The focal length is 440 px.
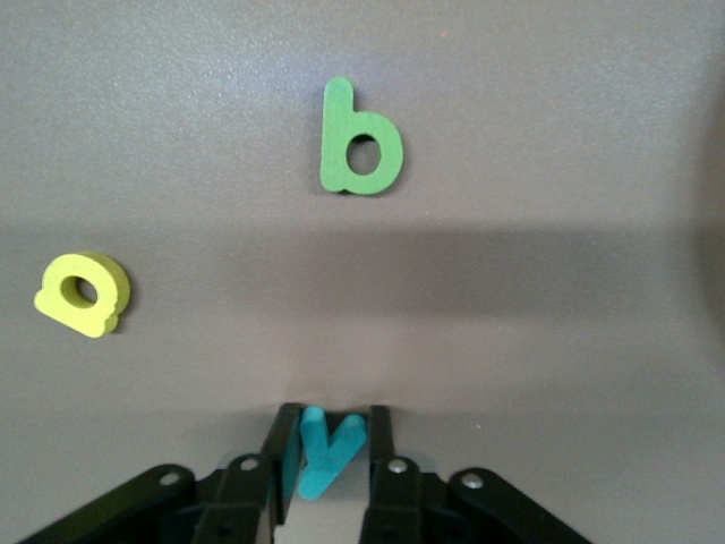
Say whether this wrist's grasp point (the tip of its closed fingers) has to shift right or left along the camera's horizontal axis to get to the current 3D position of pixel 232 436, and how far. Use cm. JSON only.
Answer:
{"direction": "left", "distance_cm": 3.7}

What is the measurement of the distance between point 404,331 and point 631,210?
0.083 metres

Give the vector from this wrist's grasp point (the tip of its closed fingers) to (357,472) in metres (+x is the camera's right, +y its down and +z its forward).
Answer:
(0.008, 0.013, -0.003)

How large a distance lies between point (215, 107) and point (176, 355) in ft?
0.276

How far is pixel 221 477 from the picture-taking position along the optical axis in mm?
121

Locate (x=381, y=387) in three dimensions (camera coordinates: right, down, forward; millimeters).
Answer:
(5, 40, 153)

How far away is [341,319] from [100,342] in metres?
0.085

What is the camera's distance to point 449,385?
0.501 ft

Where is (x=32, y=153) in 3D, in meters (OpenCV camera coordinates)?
(-0.106, -0.038, 0.138)

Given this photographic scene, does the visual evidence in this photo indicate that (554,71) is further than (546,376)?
No

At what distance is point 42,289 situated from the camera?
139 mm

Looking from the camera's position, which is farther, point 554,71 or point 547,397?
point 547,397

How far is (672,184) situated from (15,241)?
214 millimetres

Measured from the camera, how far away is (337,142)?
0.424 ft

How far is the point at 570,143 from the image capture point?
135 mm

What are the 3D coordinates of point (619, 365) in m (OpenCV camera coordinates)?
(0.087, 0.032, 0.150)

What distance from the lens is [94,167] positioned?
0.456 feet

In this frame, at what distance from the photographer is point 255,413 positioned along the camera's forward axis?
0.156 m

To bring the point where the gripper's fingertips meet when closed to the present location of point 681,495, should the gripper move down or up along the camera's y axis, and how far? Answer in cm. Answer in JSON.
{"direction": "down", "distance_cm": 2.2}

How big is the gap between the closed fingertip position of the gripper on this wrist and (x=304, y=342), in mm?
40

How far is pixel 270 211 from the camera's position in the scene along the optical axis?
14.1cm

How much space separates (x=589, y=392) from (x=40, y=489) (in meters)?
0.206

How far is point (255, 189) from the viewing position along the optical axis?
14.0 centimetres

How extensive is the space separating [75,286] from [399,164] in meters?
0.114
